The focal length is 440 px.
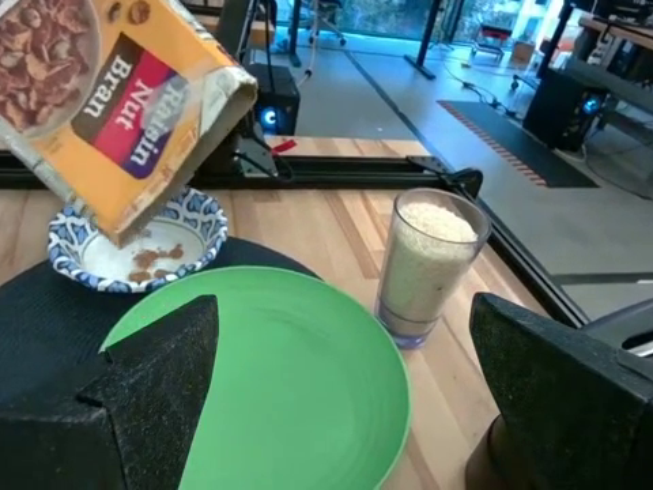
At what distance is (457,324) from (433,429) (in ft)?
0.465

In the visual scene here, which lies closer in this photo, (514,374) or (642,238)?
(514,374)

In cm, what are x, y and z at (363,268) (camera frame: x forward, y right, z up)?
(54.0, 4.5, -2.9)

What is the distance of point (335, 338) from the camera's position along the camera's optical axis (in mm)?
425

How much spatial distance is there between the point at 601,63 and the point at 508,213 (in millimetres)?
1955

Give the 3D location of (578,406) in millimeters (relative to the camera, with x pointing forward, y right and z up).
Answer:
(72, 41, -26)

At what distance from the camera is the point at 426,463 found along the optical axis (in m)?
0.358

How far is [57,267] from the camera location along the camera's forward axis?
0.408m

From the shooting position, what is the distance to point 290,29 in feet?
13.258

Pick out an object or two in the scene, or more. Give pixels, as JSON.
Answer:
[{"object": "blue-and-white patterned bowl", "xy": [139, 244]}]

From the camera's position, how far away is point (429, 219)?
396mm

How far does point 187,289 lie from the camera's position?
16.53 inches

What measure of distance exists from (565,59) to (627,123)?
2.695ft

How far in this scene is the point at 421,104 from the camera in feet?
12.066

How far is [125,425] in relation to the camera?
6.3 centimetres

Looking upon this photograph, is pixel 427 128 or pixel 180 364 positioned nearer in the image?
pixel 180 364

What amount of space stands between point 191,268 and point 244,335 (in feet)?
0.276

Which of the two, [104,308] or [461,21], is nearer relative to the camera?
[104,308]
